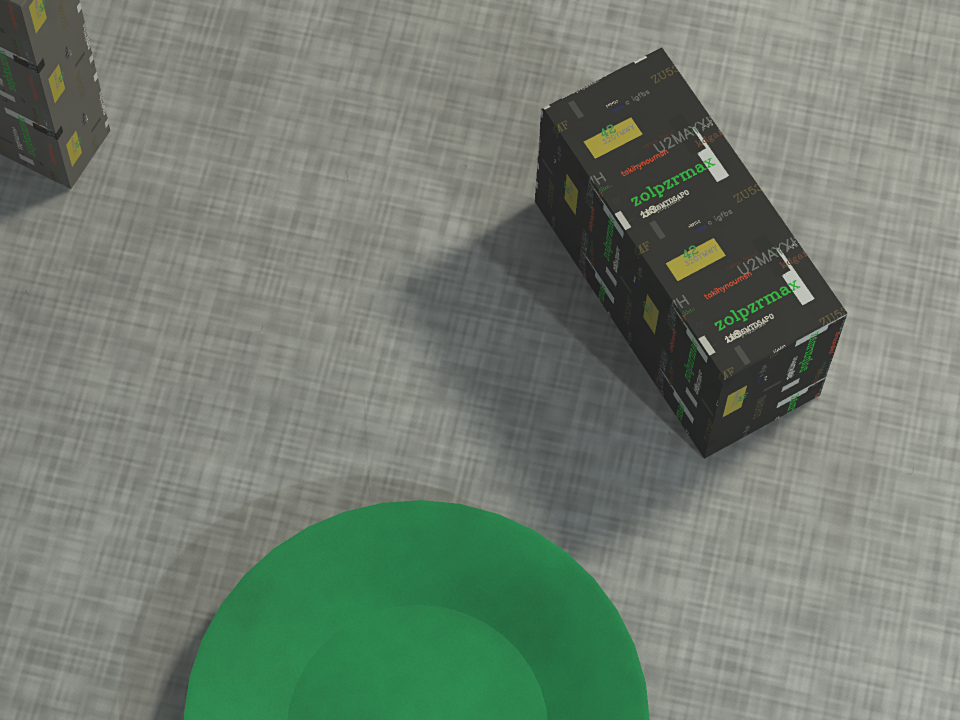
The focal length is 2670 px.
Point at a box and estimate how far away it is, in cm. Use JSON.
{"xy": [685, 252], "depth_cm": 118.9}
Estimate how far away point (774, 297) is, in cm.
118.1
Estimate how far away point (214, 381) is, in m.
1.26
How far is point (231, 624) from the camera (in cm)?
119.6
